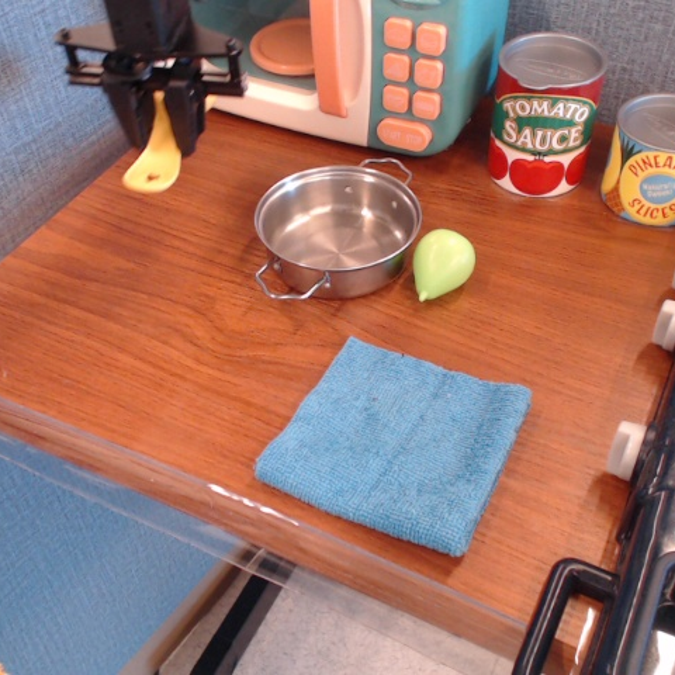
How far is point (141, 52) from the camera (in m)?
0.45
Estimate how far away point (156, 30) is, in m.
0.44
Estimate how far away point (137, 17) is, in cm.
43.4
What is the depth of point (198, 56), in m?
0.45
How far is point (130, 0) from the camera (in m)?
0.43
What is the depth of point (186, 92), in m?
0.46
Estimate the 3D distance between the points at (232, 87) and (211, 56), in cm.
2.2
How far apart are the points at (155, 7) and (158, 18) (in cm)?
0.6
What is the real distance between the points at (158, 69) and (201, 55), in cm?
3.5
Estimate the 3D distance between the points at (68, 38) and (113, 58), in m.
0.03
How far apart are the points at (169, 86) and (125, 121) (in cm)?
4.0
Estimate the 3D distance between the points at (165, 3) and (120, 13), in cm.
2.3
